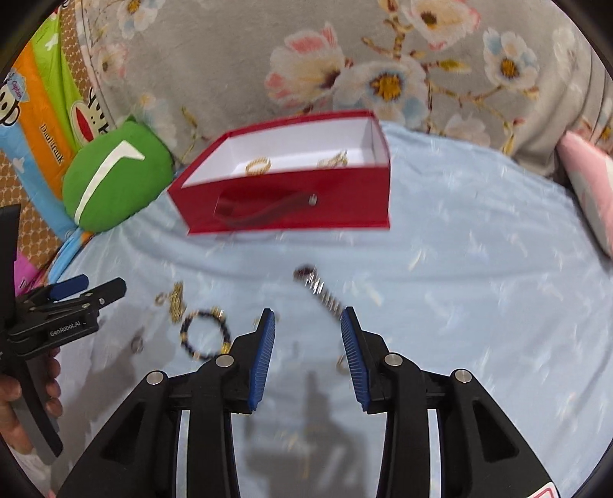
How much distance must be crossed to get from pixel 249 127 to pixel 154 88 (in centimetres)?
30.3

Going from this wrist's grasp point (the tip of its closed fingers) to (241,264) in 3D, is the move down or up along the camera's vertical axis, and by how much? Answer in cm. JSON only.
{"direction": "up", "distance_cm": 2.7}

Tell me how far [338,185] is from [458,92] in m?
0.40

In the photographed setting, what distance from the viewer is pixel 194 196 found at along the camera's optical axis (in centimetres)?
31.0

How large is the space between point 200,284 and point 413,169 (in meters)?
0.40

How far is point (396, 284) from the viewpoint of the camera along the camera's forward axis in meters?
0.24

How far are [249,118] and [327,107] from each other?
18.9 centimetres

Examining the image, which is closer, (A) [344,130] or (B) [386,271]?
(B) [386,271]

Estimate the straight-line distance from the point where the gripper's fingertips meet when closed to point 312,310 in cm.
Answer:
10.2

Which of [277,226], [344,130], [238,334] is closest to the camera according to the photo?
[238,334]

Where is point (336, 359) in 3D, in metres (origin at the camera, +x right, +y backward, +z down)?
(0.024, -0.189, 0.087)

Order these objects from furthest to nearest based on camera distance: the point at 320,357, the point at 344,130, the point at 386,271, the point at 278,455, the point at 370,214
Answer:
1. the point at 344,130
2. the point at 370,214
3. the point at 386,271
4. the point at 320,357
5. the point at 278,455

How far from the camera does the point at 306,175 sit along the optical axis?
10.40 inches

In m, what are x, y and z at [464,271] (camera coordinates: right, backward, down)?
(0.183, -0.234, 0.016)

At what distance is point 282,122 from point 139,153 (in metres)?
0.40

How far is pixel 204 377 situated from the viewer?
66mm

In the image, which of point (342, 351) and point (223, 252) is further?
point (223, 252)

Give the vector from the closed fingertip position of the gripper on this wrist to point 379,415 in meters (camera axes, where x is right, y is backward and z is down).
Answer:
(0.053, -0.018, 0.085)

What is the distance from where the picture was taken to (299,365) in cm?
19.0

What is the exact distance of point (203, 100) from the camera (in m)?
0.44

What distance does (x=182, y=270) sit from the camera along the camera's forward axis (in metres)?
0.29

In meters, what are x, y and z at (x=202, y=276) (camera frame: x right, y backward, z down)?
(-0.133, -0.279, 0.024)

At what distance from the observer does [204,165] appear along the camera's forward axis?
404mm

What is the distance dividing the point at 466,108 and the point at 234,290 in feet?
1.92

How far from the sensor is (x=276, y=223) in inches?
12.92

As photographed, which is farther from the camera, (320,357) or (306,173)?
(306,173)

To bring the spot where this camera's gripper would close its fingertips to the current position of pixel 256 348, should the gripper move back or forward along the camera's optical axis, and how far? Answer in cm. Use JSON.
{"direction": "back", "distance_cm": 4.2}
